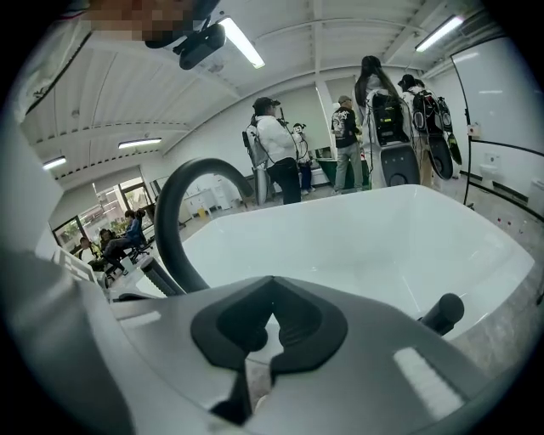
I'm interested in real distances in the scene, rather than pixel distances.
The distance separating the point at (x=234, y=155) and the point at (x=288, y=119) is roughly 64.1 inches.
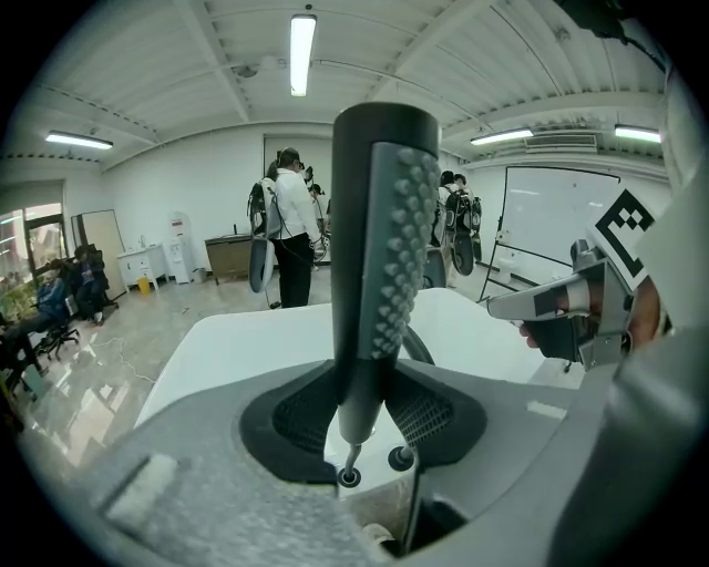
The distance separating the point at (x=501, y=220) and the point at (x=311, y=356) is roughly 85.0 inches.
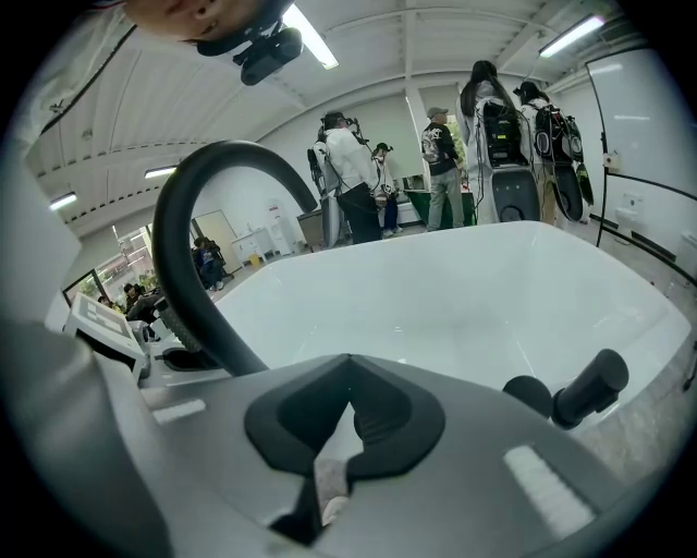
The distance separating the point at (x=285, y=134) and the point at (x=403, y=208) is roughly 105.9 inches.
